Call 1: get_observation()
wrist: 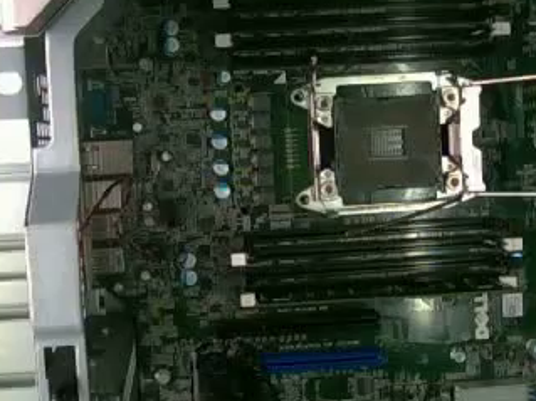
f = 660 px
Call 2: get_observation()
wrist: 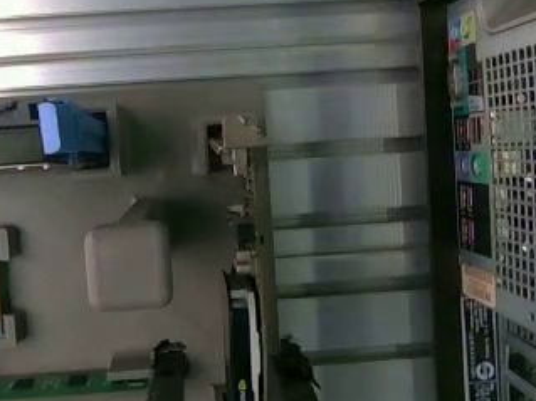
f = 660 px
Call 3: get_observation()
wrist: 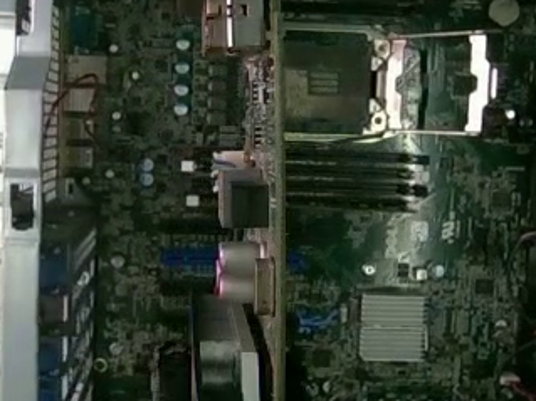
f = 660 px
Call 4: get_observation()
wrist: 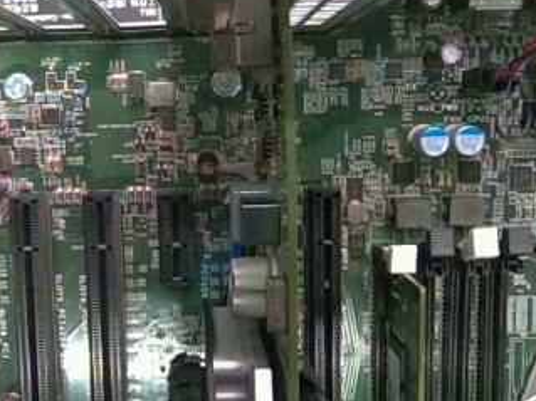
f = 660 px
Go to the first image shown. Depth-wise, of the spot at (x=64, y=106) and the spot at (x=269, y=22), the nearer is the spot at (x=64, y=106).
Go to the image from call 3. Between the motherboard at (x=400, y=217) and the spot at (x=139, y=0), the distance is 220 mm.
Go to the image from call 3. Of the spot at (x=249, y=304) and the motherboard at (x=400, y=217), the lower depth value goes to the spot at (x=249, y=304).
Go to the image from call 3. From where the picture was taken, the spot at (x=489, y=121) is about 405 mm away.
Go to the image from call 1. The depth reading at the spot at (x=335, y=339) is 374 mm.
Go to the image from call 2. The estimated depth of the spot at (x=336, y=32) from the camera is 376 mm.
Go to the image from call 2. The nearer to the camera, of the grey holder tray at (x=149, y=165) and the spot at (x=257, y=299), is the spot at (x=257, y=299).
